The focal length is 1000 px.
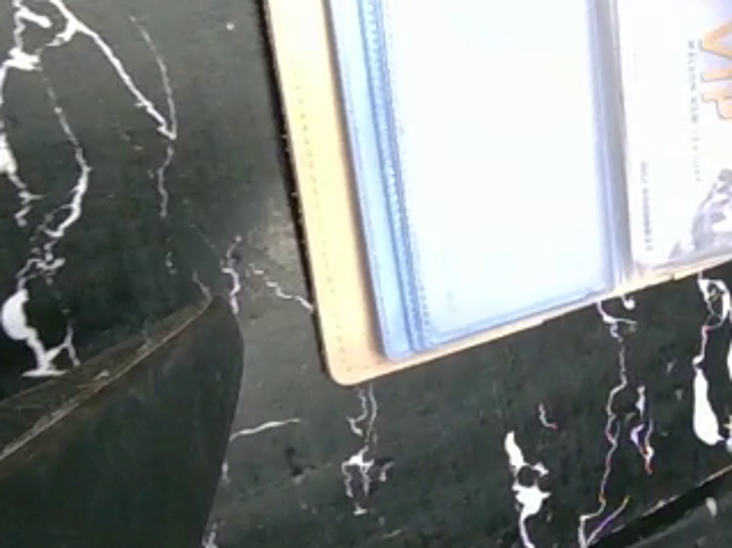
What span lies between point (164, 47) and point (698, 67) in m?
0.136

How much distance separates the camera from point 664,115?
0.252m

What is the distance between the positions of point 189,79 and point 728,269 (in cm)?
16.6

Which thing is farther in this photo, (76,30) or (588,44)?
(588,44)

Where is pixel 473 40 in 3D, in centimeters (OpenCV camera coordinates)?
(2.5, -5.4, 22.6)

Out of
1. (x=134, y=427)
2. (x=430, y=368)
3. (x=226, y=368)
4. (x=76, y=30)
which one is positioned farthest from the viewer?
(x=430, y=368)

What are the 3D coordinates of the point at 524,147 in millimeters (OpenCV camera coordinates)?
(39, -31, 237)

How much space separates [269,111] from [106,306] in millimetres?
53

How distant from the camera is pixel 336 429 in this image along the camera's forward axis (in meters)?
0.246

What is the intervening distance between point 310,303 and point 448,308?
0.032 meters

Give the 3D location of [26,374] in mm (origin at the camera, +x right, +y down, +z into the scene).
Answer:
(-67, 20, 215)

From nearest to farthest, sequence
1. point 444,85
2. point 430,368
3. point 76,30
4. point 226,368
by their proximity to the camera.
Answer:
point 226,368
point 76,30
point 444,85
point 430,368

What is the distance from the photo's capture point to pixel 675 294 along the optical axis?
280 mm

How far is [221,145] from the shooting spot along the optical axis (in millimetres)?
220

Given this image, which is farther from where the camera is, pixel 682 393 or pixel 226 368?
pixel 682 393

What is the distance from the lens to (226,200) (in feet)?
0.732

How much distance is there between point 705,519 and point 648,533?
2.3cm

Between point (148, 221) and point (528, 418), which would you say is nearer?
point (148, 221)

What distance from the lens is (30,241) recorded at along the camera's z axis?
0.210 metres

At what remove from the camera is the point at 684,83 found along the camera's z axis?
252 mm

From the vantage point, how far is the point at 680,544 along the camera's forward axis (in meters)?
0.303

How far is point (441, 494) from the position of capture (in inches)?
10.29

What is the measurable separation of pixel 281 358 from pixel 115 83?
7.1 centimetres
